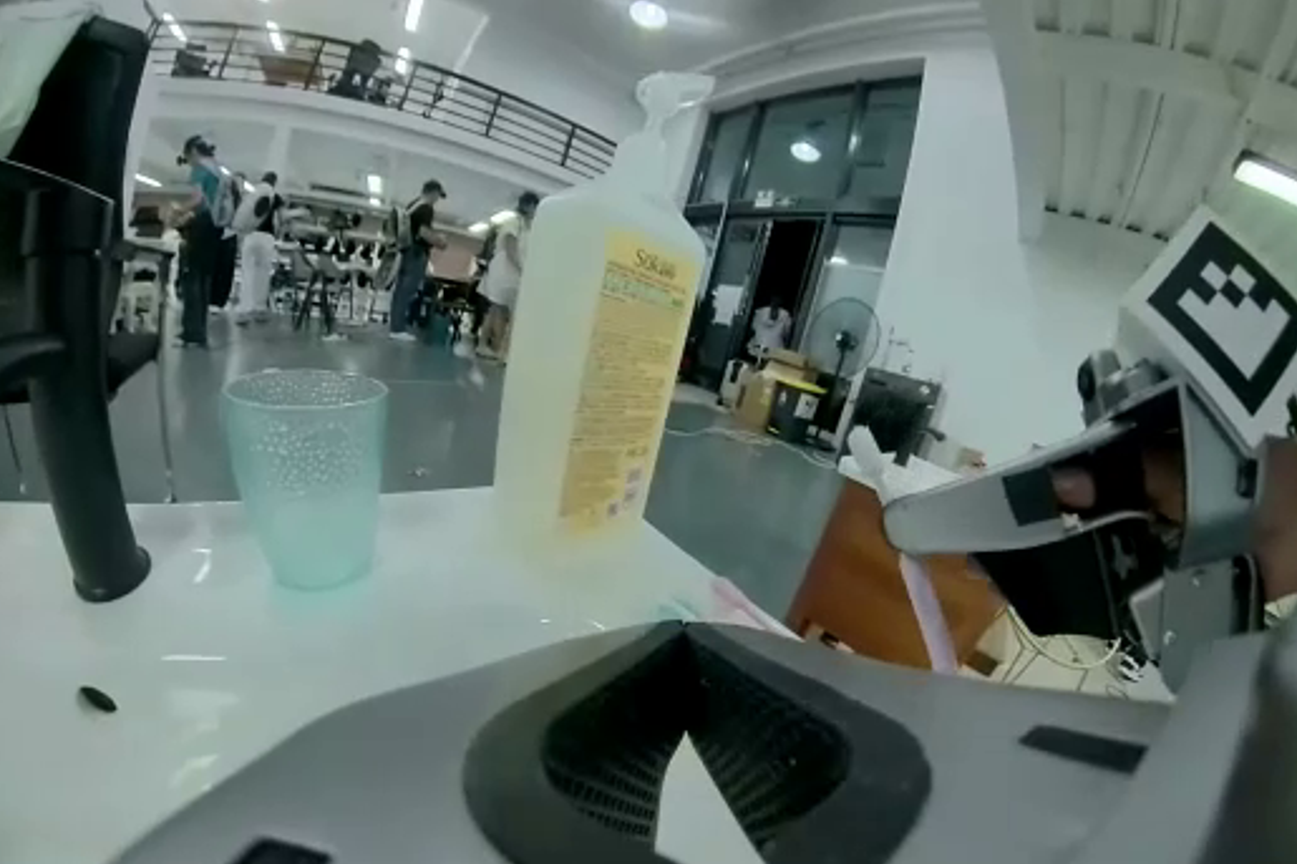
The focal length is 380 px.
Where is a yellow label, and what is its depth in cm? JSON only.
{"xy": [648, 283], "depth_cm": 20.3}
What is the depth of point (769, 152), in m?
4.47
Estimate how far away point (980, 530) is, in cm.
12.0
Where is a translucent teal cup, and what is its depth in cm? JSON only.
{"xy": [328, 409], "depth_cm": 12.3}
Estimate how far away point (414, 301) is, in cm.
359.4
